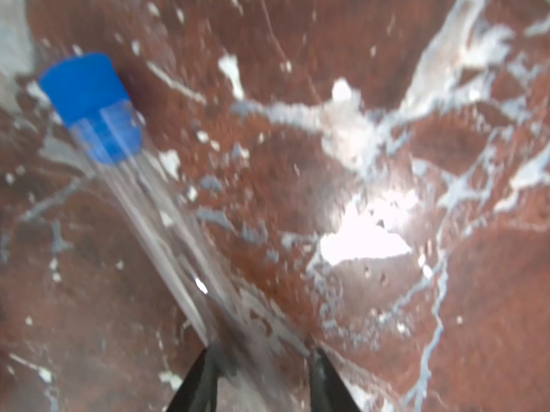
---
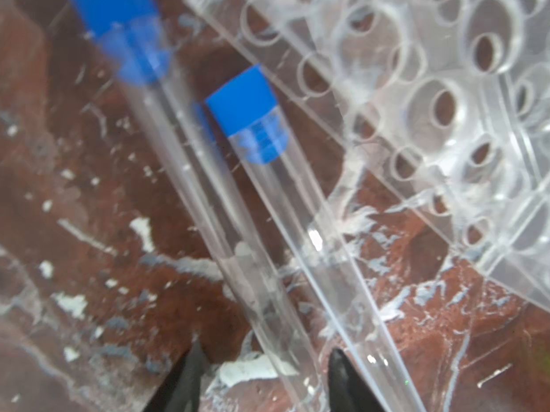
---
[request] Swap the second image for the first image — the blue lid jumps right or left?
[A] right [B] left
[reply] B
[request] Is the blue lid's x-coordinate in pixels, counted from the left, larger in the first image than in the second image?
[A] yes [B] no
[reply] B
